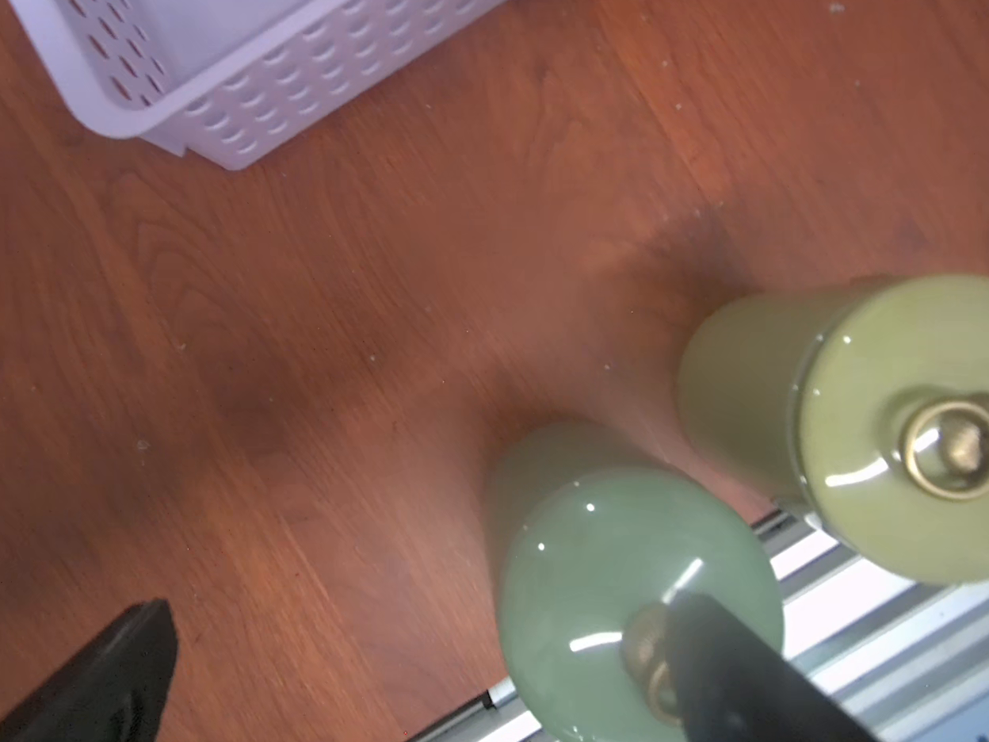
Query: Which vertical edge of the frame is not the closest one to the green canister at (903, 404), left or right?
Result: left
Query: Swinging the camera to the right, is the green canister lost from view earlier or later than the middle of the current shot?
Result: later
